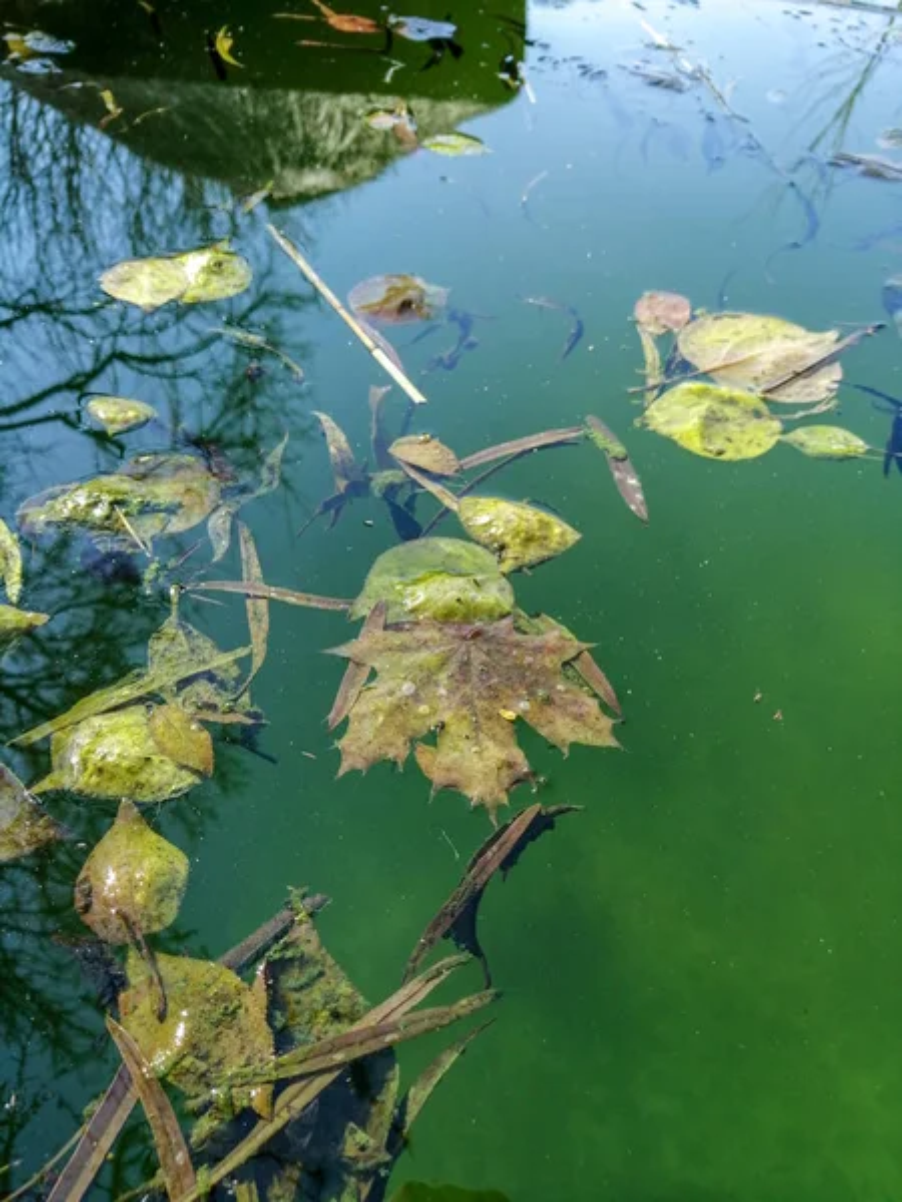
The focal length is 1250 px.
If I'm looking through this camera, how far away is the thin stick at pixel [347, 317]? Report lengths in cm. Answer: About 68.9 cm.
I wonder if the point at [502, 251] is further away from the camera than the point at [183, 696]. Reply YES or NO. Answer: YES.
distance from the thin stick at pixel [347, 317] to the point at [502, 251]? Report lengths in cm. Answer: About 11.8 cm.
How much distance lies between the point at [73, 950] and the maple leaf at pixel [468, 702], point to point? Report lengths in cm. Answer: About 17.3 cm.
Compute the norm of the vector from the point at [389, 730] to the point at [183, 696]. Report lengths in cm. Answer: About 8.7 cm.
The maple leaf at pixel [468, 702] is how far from the camera? Report lengths in cm. Answer: About 50.0 cm.
